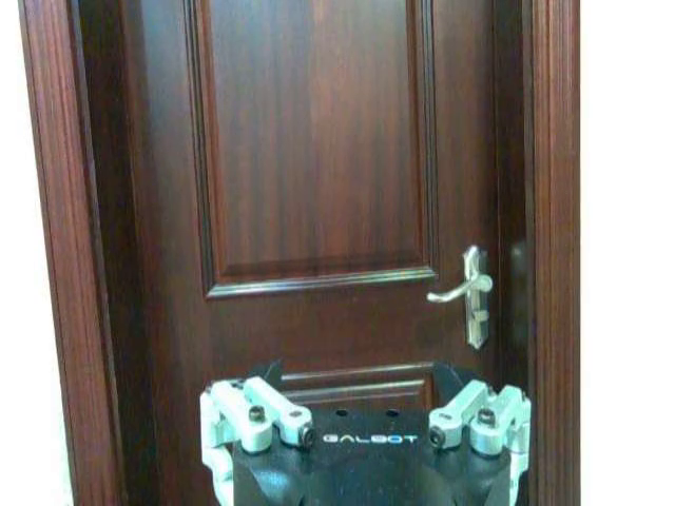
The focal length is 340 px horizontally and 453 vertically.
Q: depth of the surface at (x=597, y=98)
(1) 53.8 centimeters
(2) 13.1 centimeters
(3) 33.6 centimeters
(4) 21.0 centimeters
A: (1) 53.8 centimeters
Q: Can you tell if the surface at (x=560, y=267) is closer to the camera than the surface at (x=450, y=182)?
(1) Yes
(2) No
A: (1) Yes
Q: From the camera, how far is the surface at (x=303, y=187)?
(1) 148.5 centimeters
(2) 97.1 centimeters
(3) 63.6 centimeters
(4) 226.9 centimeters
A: (3) 63.6 centimeters
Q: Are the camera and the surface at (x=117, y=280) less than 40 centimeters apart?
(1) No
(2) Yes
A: (1) No
